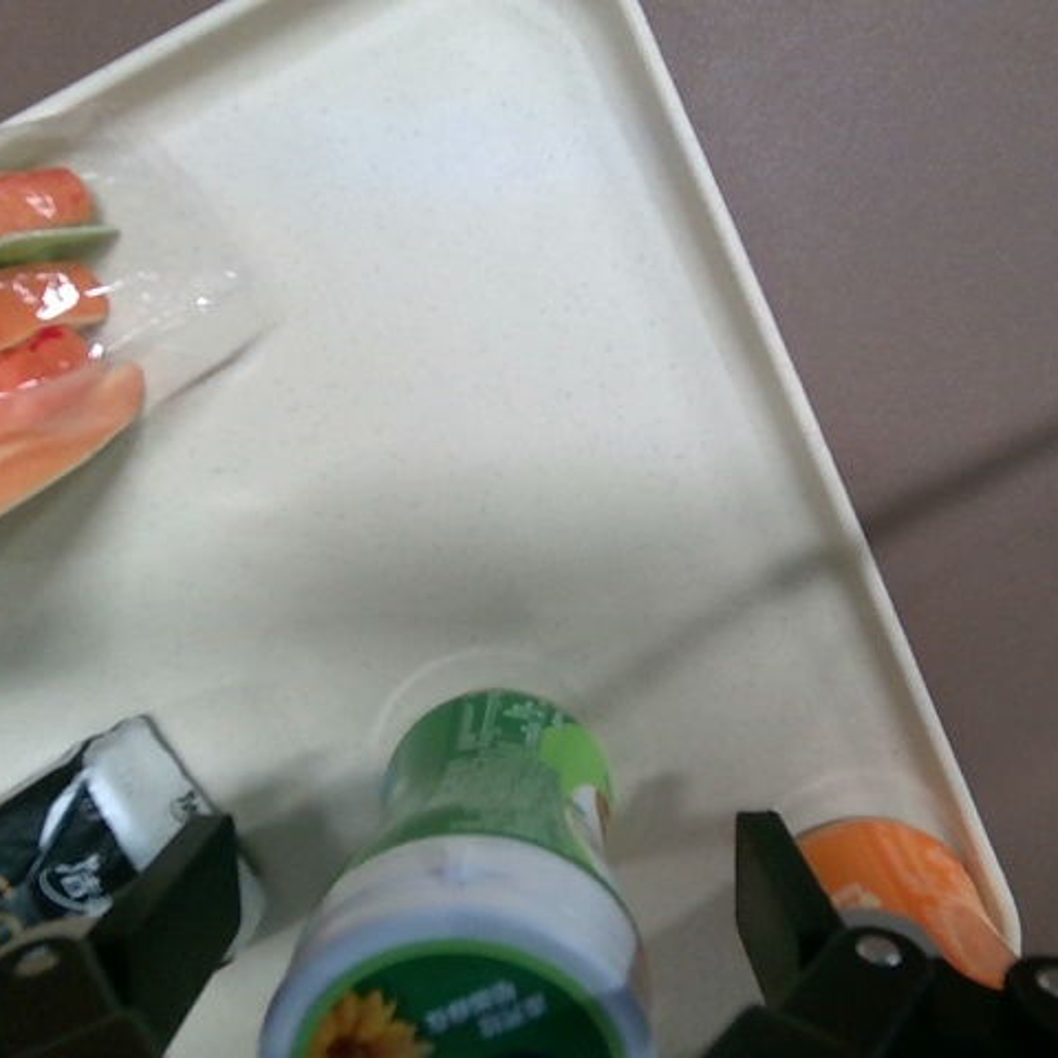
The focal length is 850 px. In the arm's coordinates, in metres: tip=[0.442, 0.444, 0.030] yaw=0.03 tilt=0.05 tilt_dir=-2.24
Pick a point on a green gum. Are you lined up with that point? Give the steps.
Green gum: pixel (494, 858)
Going straight down, the gripper lands at: (494, 822)
Offset right in the picture: about 0.004 m
Offset up in the picture: about 0.016 m, after correcting for the viewing angle (in raw pixels, the point is below the landing spot)
Picture right, in the arm's axes = (cos(yaw), sin(yaw)) = (cos(0.03), sin(0.03)) = (1.000, 0.030)
Picture up, in the arm's axes = (-sin(yaw), cos(yaw)) = (-0.030, 1.000)
Move = offset right * picture right + offset up * picture up = 0.004 * (1.000, 0.030) + 0.016 * (-0.030, 1.000) = (0.004, 0.016) m
Target = tip + move = (0.442, 0.444) + (0.004, 0.016) = (0.446, 0.460) m
Distance to move = sqrt(0.004^2 + 0.016^2) = 0.016 m
Lined up (within 0.02 m)? 0.016 < 0.02, so yes
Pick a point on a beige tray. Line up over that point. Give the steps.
Beige tray: pixel (494, 400)
Going straight down, the gripper lands at: (494, 822)
Offset right in the picture: about -0.002 m
Offset up in the picture: about 0.076 m
Picture right, in the arm's axes = (cos(yaw), sin(yaw)) = (cos(0.03), sin(0.03)) = (1.000, 0.030)
Picture up, in the arm's axes = (-sin(yaw), cos(yaw)) = (-0.030, 1.000)
Move = offset right * picture right + offset up * picture up = -0.002 * (1.000, 0.030) + 0.076 * (-0.030, 1.000) = (-0.004, 0.076) m
Target = tip + move = (0.442, 0.444) + (-0.004, 0.076) = (0.438, 0.520) m
Distance to move = sqrt((-0.004)^2 + 0.076^2) = 0.076 m
Lined up already (within 0.02 m)? 0.076 >= 0.02, so no
